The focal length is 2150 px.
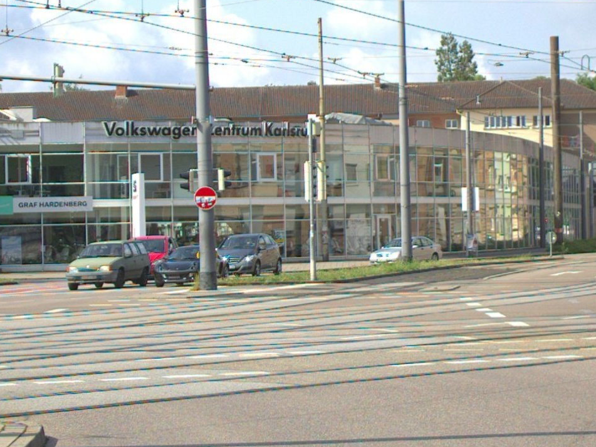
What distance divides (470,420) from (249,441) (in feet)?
8.20

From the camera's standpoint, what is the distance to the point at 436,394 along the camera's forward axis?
20504 mm

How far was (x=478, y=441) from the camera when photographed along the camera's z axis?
54.2ft

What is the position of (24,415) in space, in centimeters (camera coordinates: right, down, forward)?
(-235, 164, 1841)

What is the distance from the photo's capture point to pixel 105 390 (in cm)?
2124

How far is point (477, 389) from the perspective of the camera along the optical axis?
2111 cm

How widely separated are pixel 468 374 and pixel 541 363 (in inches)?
75.1

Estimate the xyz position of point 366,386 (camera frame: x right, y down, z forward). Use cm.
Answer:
(69, 161, 2143)

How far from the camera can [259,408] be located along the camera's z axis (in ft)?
62.9

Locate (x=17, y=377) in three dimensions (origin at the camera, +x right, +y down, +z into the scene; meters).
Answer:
(-3.09, 1.68, 23.54)

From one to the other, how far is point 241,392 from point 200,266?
1655 inches

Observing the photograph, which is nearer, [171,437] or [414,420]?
[171,437]

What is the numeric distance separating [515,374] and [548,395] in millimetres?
2229

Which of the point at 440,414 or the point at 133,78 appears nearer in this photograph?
the point at 440,414

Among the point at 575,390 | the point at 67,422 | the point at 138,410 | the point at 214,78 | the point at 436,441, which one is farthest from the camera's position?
the point at 214,78

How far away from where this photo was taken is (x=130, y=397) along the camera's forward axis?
2016cm

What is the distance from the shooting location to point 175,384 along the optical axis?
22.0 metres

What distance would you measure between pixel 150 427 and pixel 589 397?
16.7 ft

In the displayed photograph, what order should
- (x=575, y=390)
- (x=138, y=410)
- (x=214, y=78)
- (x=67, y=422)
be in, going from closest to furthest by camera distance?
(x=67, y=422)
(x=138, y=410)
(x=575, y=390)
(x=214, y=78)

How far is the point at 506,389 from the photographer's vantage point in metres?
21.1

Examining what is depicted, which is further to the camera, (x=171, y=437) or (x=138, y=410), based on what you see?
(x=138, y=410)

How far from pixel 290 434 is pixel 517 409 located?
2978 mm

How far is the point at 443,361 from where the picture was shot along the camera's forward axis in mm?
25001
